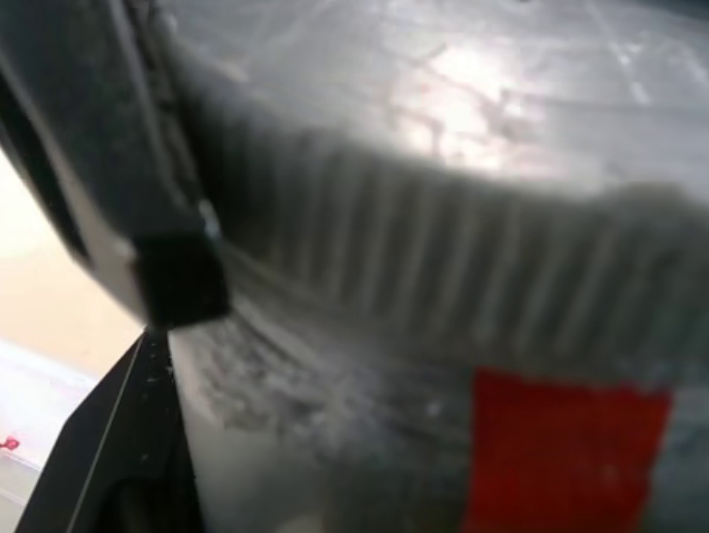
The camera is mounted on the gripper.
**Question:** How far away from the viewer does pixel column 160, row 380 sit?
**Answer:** 0.067m

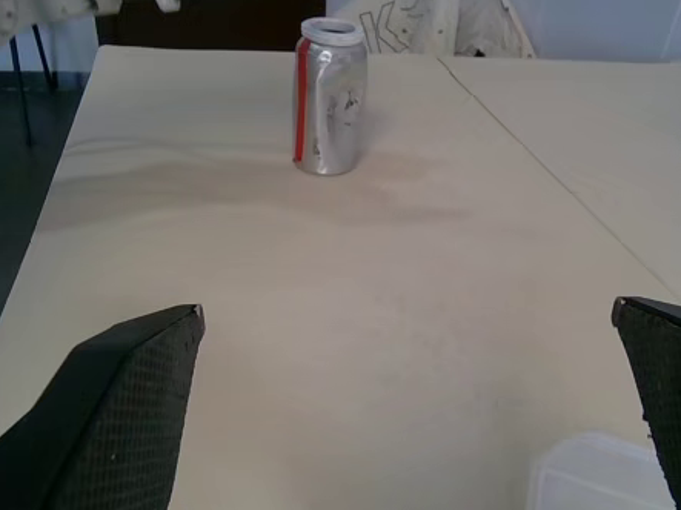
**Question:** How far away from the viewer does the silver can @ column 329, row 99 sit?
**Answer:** 0.428m

